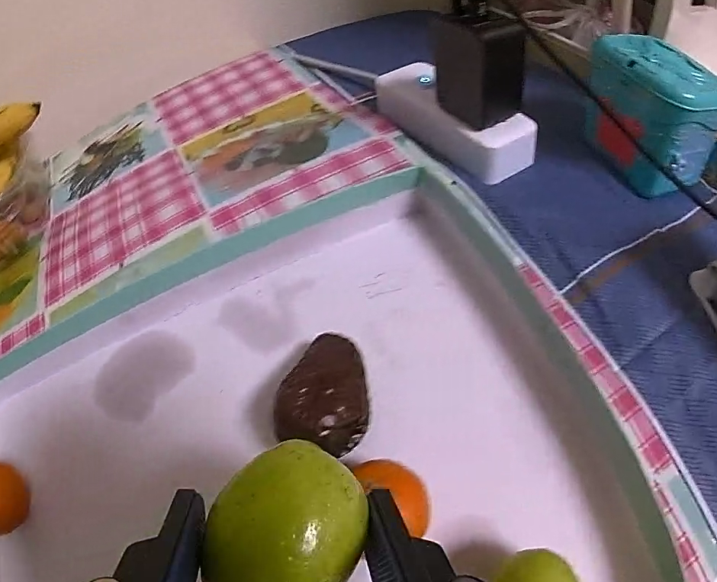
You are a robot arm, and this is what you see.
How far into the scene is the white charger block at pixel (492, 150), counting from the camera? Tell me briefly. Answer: The depth of the white charger block at pixel (492, 150) is 261 mm.
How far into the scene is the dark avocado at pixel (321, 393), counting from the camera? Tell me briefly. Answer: The depth of the dark avocado at pixel (321, 393) is 166 mm.
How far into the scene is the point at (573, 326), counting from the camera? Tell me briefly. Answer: The depth of the point at (573, 326) is 208 mm.
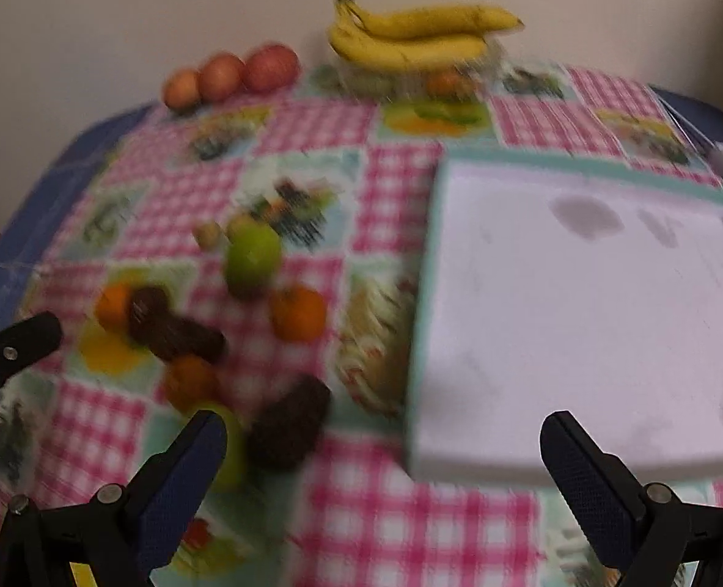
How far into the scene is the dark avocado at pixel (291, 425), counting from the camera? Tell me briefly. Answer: The depth of the dark avocado at pixel (291, 425) is 176 mm.
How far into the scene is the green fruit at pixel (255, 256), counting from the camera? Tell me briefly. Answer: The depth of the green fruit at pixel (255, 256) is 239 mm.
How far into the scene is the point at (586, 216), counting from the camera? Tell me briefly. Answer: The depth of the point at (586, 216) is 244 mm.
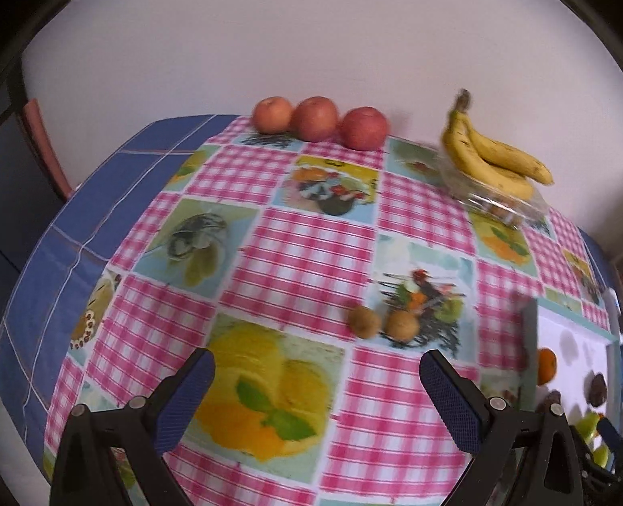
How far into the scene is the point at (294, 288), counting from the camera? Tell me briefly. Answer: The depth of the point at (294, 288) is 217 mm.
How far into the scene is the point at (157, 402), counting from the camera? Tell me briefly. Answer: The depth of the point at (157, 402) is 58 mm.
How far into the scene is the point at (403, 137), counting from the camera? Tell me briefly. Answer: The depth of the point at (403, 137) is 405 mm.
